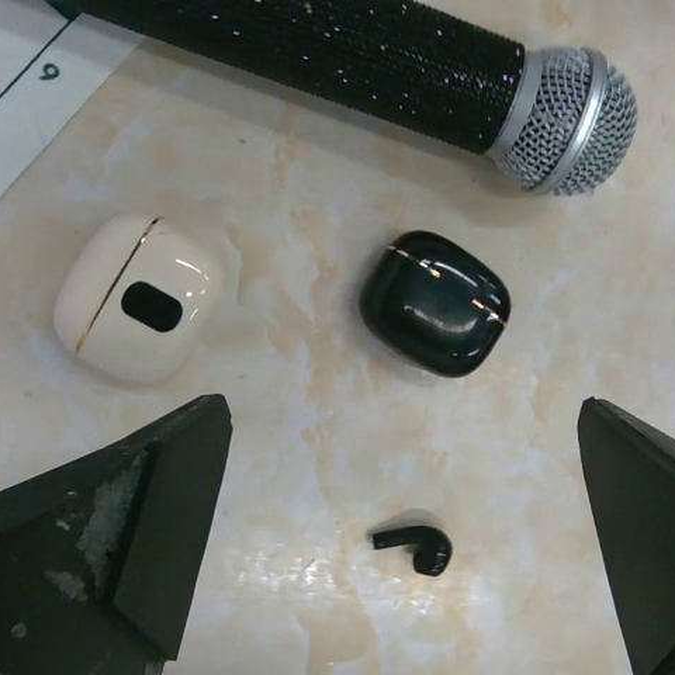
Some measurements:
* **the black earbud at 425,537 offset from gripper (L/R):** Right by 10 mm
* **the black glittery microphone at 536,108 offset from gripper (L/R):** Right by 44 mm
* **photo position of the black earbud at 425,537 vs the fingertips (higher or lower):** Lower
